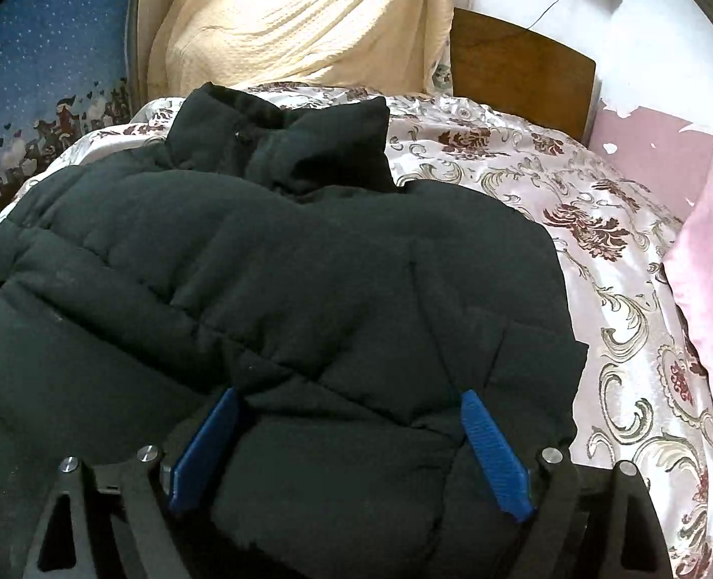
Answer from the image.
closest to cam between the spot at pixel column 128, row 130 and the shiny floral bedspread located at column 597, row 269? shiny floral bedspread located at column 597, row 269
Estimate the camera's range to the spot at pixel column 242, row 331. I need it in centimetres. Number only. 11.5
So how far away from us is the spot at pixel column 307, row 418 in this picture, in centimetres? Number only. 11.3
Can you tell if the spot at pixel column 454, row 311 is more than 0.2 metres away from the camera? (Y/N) N.
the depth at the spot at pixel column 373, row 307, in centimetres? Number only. 12.7
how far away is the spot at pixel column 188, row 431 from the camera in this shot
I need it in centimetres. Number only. 7.8
